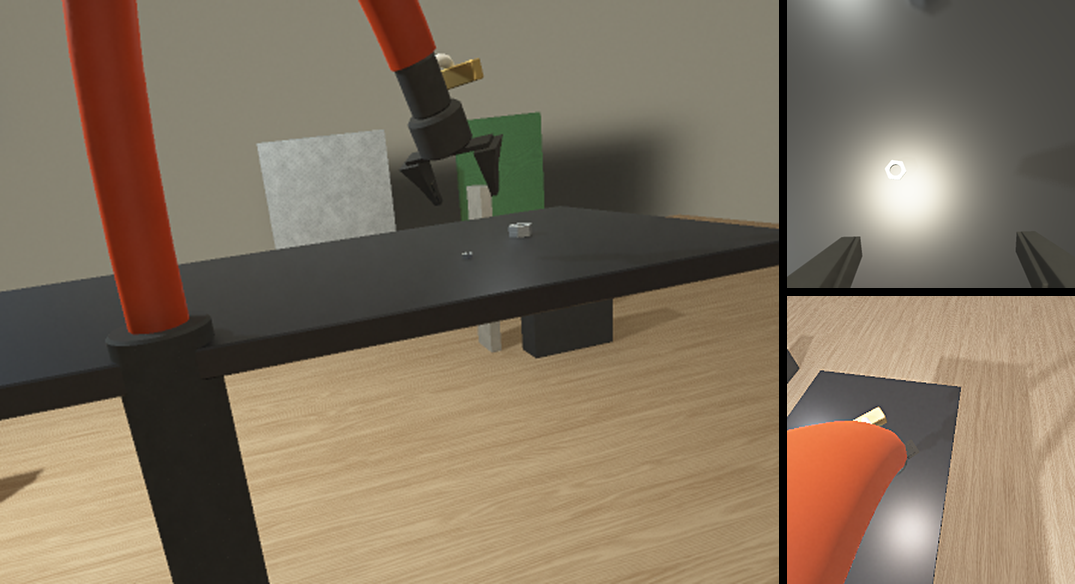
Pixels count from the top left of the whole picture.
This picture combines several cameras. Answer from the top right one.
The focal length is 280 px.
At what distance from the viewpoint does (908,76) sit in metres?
0.224

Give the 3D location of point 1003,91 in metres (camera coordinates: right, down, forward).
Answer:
(0.059, -0.042, 0.227)

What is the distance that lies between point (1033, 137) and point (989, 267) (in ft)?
0.341

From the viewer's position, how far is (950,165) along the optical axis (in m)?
0.213

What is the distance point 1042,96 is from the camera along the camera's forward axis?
22.9 centimetres

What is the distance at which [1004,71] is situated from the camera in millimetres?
230

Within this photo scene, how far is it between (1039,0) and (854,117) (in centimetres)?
18.8

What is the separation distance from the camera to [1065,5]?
0.808 feet

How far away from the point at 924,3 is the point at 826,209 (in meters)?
0.181

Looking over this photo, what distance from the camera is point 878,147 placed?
212 mm

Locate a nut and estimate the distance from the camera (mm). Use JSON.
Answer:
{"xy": [893, 163], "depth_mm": 204}

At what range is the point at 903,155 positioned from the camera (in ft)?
0.696

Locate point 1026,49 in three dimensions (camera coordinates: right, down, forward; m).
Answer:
(0.080, -0.079, 0.235)

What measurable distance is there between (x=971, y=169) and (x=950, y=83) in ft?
0.230

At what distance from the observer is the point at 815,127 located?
21.1cm
